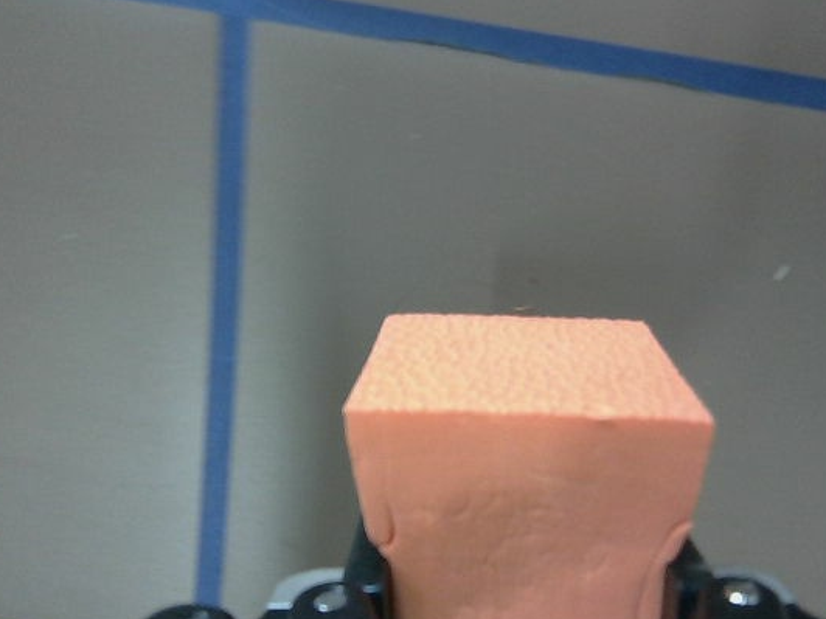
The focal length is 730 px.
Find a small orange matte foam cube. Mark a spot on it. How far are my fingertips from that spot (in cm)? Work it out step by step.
Where the fingertips would meet: at (515, 540), depth: about 15.9 cm
Small orange matte foam cube: at (531, 450), depth: about 12.2 cm
Ahead = object depth - fingertip depth = 12.2 - 15.9 = -3.7 cm
Right of the fingertips: about 0.0 cm
Down from the fingertips: about -2.4 cm
Distance = sqrt(ahead^2 + right^2 + down^2) = sqrt((-3.7)^2 + 0.0^2 + (-2.4)^2) = 4.4 cm
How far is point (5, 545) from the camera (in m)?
0.274
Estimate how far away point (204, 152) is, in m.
0.246
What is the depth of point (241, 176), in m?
0.247
